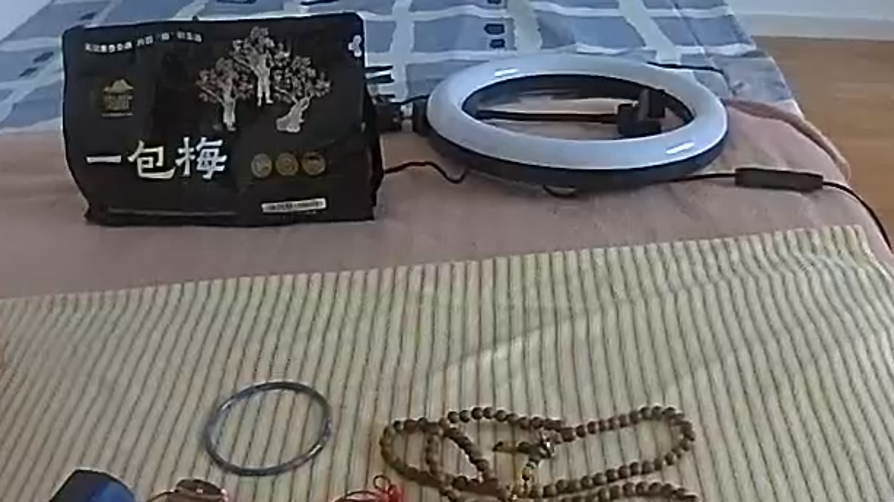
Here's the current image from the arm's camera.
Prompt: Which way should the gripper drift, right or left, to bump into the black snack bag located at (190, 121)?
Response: left

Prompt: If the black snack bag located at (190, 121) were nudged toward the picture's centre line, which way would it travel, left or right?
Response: right

